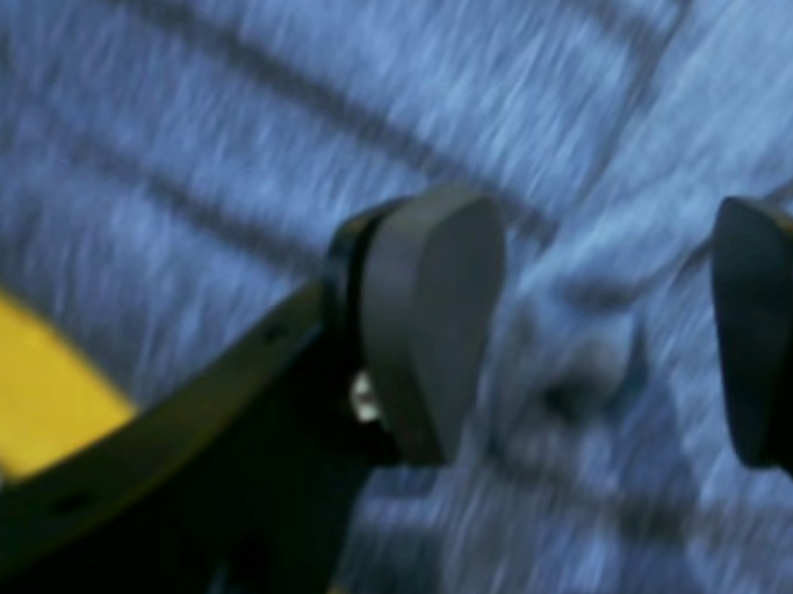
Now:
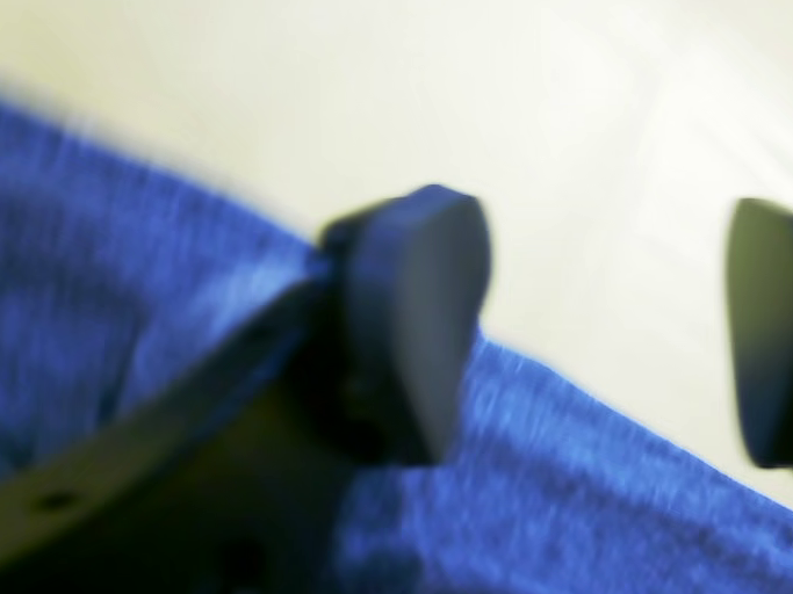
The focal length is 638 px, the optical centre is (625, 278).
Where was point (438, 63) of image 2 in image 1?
out of view
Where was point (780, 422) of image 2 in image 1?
on the gripper
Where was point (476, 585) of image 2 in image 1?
[248, 27]
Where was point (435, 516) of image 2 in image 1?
out of view
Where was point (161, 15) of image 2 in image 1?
out of view
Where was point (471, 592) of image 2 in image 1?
[242, 32]
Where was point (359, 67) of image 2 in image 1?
out of view
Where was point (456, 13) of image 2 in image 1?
out of view
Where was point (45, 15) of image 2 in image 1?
out of view
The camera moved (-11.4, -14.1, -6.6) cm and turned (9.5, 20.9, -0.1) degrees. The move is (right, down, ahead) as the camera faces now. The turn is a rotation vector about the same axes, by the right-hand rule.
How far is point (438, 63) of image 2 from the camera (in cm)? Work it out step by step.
Match in image 1: out of view, so can't triangulate
Depth by eye ≈ 25.6 cm
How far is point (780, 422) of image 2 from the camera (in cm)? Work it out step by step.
Match in image 1: it moves with the camera, so can't triangulate
Depth by eye ≈ 9.0 cm
